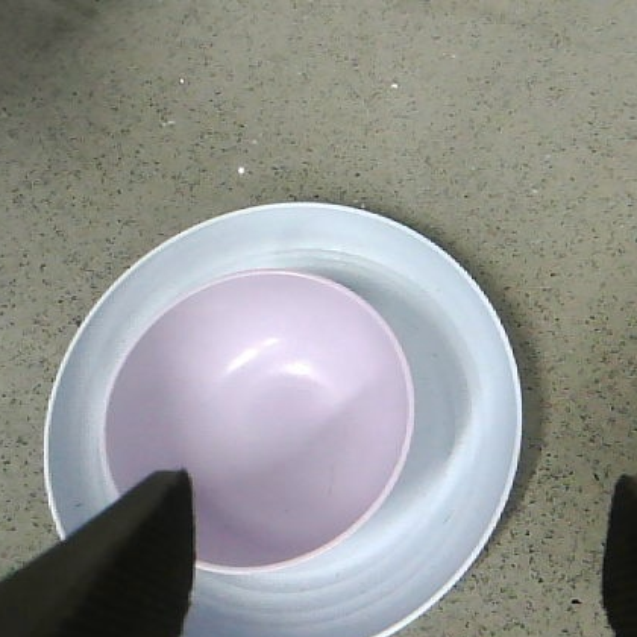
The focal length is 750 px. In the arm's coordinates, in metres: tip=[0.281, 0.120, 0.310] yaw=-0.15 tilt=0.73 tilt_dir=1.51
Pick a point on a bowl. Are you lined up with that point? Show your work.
Bowl: at (266, 385)
Spot straight below the gripper: (436, 584)
Gap right in the picture ≈ -0.085 m
Gap up in the picture ≈ 0.095 m
Picture right, in the arm's axes = (cos(yaw), sin(yaw)) = (cos(-0.15), sin(-0.15)) = (0.989, -0.149)
Picture up, in the arm's axes = (-sin(yaw), cos(yaw)) = (0.149, 0.989)
Move = gap right × picture right + gap up × picture up = -0.085 × (0.989, -0.149) + 0.095 × (0.149, 0.989) = (-0.070, 0.107) m
Target = tip + move = (0.281, 0.120) + (-0.070, 0.107) = (0.211, 0.227) m
Distance to move = √((-0.070)² + 0.107²) = 0.128 m
Lined up (within 0.02 m)? 0.128 ≥ 0.02, so no
